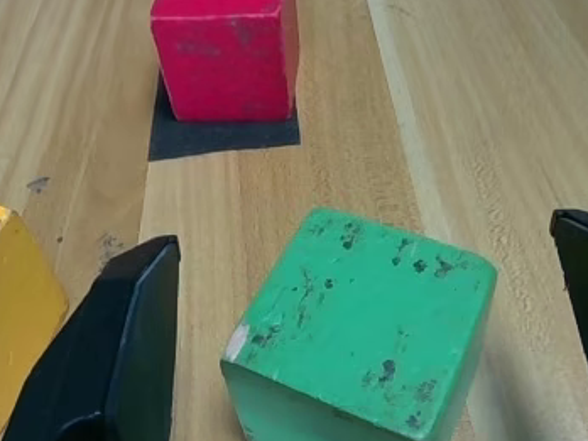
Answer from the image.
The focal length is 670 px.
1. quick check: point (144, 332) or point (164, 44) closer to cam?
[A] point (164, 44) [B] point (144, 332)
B
2. How much is the distance from point (462, 394) to point (519, 65)?
[A] 0.08 meters [B] 0.04 meters [C] 0.14 meters [D] 0.26 meters
C
3. What distance is point (519, 65) from the camera at?
[A] 0.11 meters [B] 0.23 meters
B
4. Point (337, 203) is how far from the camera?
[A] 0.10 meters [B] 0.70 meters [C] 0.19 meters [D] 0.37 meters
C
5. Say which is more distant from the camera: point (484, 173) or point (462, 394).
[A] point (462, 394) [B] point (484, 173)
B
6. What distance is point (149, 66) from the camera at?
[A] 0.90 meters [B] 0.47 meters [C] 0.25 meters [D] 1.71 meters
C
